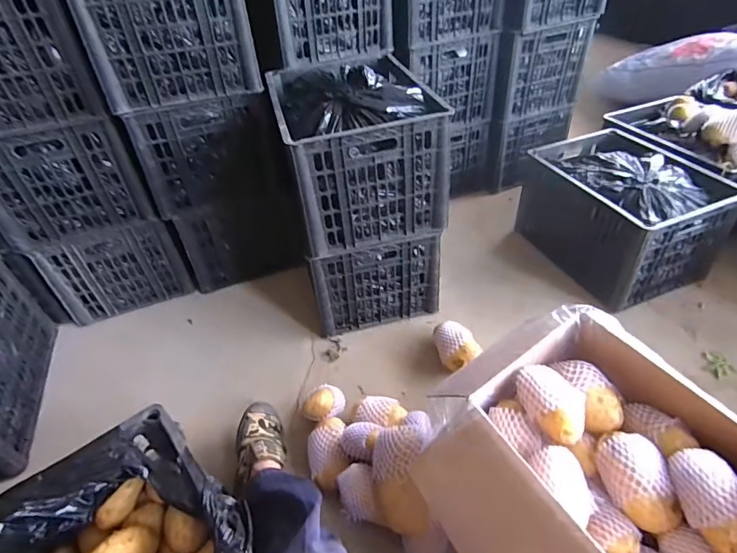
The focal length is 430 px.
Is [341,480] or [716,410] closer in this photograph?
[716,410]

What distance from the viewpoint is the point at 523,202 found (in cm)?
134.6

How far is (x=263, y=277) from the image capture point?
4.464ft

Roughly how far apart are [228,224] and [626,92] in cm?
181.7

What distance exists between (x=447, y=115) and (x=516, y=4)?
0.637 metres

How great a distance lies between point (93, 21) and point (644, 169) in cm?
129.7

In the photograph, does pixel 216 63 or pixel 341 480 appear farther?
pixel 216 63

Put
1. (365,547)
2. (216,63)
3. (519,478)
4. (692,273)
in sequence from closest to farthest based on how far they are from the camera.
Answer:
1. (519,478)
2. (365,547)
3. (216,63)
4. (692,273)

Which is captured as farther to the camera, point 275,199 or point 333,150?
point 275,199

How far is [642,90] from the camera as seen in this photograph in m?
1.839

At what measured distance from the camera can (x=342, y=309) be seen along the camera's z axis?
3.705 ft

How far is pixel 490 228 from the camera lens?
4.613ft

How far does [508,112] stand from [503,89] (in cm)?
7.8

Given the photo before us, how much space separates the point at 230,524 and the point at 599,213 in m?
1.053

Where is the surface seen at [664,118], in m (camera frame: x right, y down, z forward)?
(0.921, -0.491, 1.338)

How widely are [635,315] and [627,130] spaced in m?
0.588

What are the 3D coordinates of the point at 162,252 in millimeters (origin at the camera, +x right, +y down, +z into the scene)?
(-573, -65, 1218)

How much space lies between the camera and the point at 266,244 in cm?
132.7

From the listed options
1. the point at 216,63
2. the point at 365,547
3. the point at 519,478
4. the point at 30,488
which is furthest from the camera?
the point at 216,63

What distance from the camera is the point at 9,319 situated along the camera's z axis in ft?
3.473

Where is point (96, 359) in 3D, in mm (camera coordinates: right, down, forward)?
(-719, 221, 1160)

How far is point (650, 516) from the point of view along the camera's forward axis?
0.569 metres

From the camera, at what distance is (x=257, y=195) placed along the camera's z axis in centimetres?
122.4
